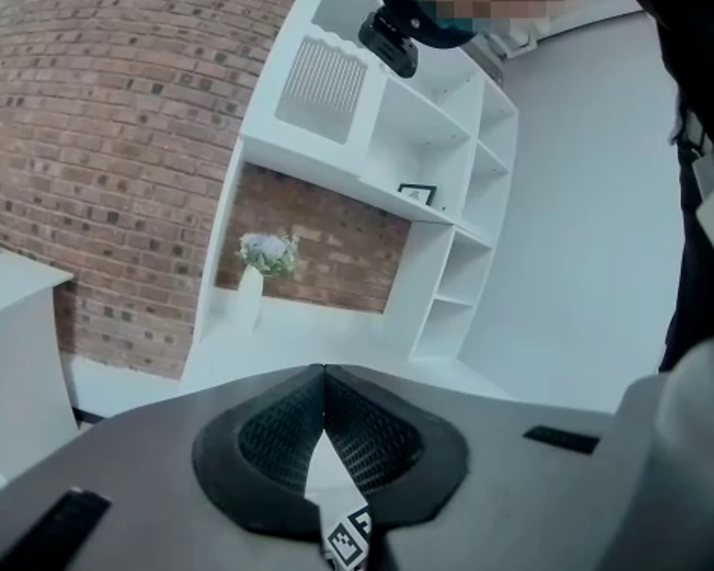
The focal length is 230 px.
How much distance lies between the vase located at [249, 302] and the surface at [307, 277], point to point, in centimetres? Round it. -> 30 centimetres or so.
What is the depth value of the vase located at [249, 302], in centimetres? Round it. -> 61 centimetres.
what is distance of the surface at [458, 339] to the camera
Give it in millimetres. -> Roughly 976 millimetres.
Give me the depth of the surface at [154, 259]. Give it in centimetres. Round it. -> About 60 centimetres from the camera.
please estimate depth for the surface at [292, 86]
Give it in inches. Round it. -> Estimated at 15 inches.
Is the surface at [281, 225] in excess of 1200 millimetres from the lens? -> no
